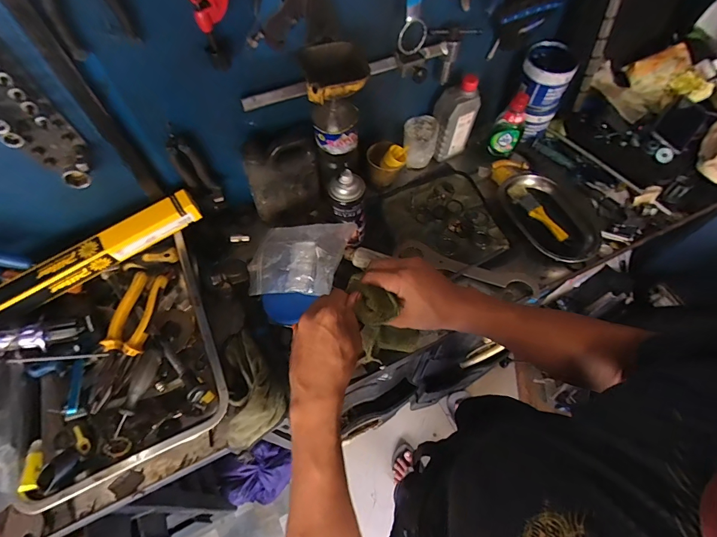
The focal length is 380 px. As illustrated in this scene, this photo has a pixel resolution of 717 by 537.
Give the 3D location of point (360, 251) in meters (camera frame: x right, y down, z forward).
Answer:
(0.004, -0.032, 0.701)

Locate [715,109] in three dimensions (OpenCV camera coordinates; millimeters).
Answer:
(764, -341, 806)

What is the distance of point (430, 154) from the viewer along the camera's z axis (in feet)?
2.67

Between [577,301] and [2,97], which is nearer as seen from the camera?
[2,97]

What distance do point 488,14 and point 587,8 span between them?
22.4cm

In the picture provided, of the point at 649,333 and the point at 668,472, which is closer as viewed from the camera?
the point at 668,472

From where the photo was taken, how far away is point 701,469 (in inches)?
7.20

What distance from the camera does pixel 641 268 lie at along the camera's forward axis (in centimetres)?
121.3

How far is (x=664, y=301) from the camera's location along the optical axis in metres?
1.22

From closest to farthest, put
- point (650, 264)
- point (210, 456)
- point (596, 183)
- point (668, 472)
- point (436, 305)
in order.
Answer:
point (668, 472), point (436, 305), point (210, 456), point (596, 183), point (650, 264)

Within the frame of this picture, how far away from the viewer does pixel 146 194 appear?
2.075ft

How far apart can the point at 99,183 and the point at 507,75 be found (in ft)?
2.60

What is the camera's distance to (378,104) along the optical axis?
0.74 meters

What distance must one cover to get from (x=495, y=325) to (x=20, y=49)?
2.042 ft

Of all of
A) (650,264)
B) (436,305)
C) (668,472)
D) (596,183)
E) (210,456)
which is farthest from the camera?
(650,264)

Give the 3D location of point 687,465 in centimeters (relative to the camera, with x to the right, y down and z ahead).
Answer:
(16.6, 9.9, 18.9)

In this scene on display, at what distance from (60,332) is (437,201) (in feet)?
2.32

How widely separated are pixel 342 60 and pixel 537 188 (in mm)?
481

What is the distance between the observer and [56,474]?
49.4cm

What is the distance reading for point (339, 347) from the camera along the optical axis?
39.2 cm

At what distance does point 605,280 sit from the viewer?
1.24 metres

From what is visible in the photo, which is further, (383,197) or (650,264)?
(650,264)

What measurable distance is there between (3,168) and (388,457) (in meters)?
1.27
